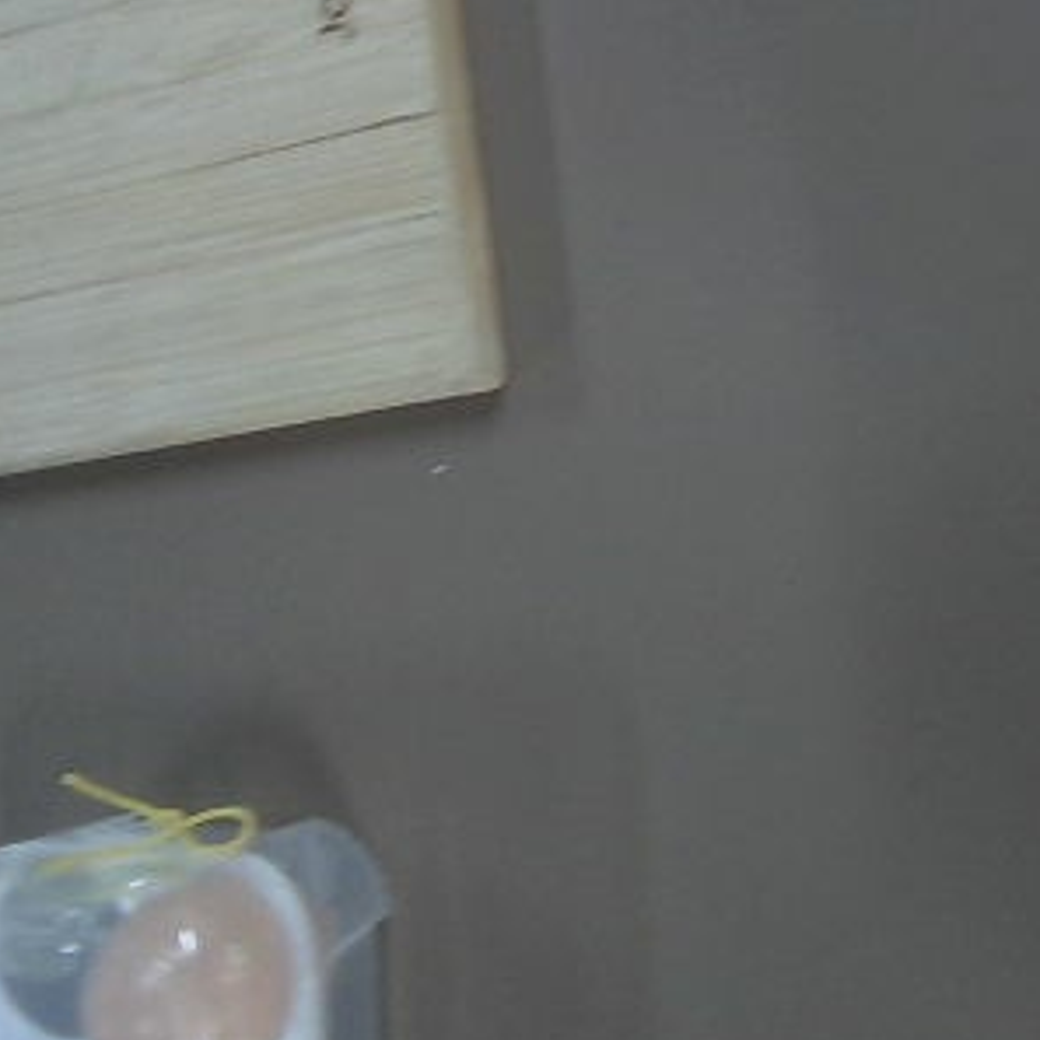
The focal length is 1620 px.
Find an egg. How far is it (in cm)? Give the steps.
Location: (190, 982)
Endpoints: (88, 1036), (289, 936)
Size in the image = √((289 − 88)² + (1036 − 936)²) = 225 px
True size ≈ 4.5 cm
Depth = focal length × true size / size in the image = 1620 × 4.5 / 225 = 32.4 cm
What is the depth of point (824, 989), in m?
0.351
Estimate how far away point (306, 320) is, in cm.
37.8
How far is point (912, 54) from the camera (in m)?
0.346
